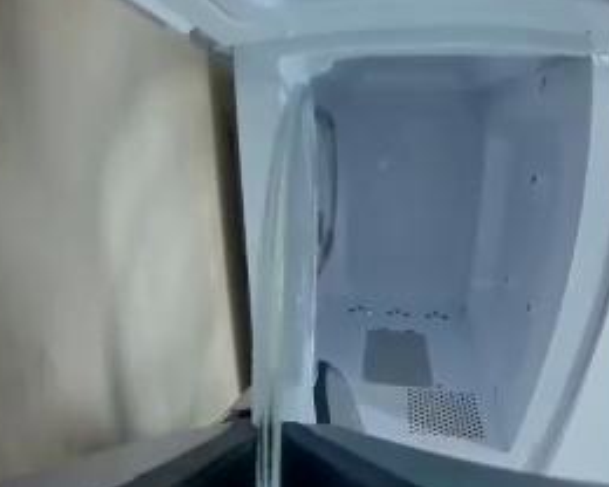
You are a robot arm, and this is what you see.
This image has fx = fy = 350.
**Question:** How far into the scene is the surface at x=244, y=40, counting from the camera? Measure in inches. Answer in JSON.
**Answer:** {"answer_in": 6.8}

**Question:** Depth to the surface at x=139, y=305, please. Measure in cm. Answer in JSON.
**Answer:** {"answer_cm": 15.2}

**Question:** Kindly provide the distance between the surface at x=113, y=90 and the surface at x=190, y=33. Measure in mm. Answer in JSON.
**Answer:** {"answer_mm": 57}

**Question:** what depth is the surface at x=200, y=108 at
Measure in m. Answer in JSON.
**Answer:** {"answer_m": 0.189}

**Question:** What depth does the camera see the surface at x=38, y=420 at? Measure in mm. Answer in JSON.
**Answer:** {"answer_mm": 96}

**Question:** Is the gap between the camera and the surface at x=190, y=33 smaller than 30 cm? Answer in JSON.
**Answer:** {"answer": true}

